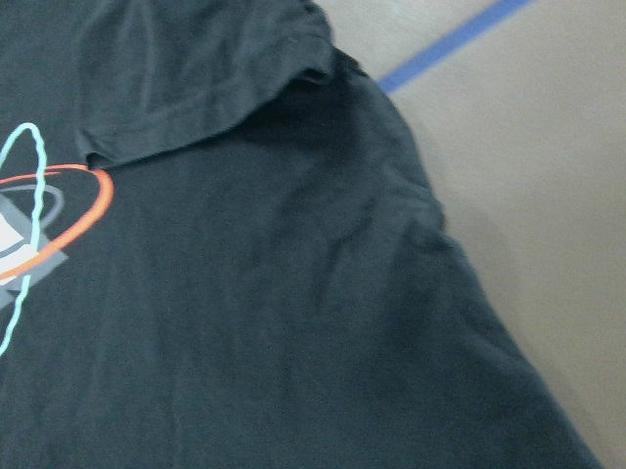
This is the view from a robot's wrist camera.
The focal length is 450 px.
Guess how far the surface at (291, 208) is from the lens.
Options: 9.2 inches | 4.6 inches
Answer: 9.2 inches
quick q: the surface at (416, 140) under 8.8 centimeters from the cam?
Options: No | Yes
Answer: No
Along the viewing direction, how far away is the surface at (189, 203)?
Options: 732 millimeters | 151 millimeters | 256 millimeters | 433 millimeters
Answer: 256 millimeters
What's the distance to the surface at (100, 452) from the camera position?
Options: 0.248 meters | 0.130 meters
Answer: 0.248 meters
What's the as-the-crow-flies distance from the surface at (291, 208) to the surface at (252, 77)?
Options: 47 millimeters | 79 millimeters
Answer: 79 millimeters
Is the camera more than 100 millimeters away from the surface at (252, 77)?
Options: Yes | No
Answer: Yes
